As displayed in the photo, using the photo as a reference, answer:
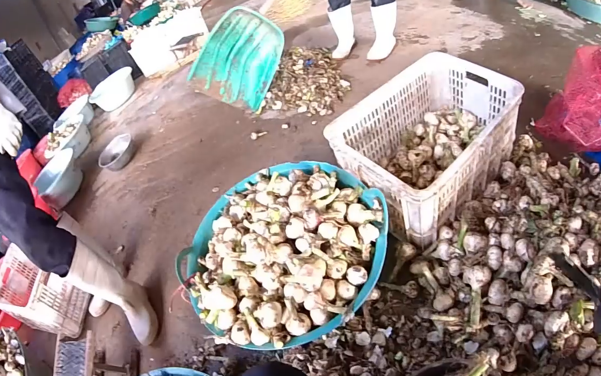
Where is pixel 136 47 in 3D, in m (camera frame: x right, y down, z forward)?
(-1.588, -1.355, 2.691)

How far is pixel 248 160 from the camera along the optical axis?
1.39m

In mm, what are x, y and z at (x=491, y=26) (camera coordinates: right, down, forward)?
(1124, -981, 1557)

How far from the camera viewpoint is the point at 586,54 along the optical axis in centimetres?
60.6

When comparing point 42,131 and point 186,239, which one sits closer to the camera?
point 186,239

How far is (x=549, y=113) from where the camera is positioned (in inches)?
37.85

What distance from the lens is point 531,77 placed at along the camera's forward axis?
3.947ft

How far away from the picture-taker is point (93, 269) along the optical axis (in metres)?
0.81

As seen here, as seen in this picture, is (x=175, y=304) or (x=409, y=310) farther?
(x=175, y=304)

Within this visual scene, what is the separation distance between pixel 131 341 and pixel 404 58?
5.793 feet

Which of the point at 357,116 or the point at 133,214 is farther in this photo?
the point at 133,214

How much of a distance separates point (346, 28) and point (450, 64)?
849mm

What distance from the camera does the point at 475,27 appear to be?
5.249 ft

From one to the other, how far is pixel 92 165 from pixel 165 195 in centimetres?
93.9

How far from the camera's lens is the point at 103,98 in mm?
2339

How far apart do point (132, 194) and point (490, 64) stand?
187.0cm

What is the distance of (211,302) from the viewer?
2.433ft

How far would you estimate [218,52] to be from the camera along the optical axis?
1.20 metres

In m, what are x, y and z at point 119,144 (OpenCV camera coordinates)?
(-1.048, -0.257, 1.694)

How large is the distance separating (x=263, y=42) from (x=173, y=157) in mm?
715

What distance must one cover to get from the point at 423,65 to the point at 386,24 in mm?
696

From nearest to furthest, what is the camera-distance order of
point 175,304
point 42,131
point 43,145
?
point 175,304, point 43,145, point 42,131

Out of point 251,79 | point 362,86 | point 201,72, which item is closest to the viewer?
point 201,72
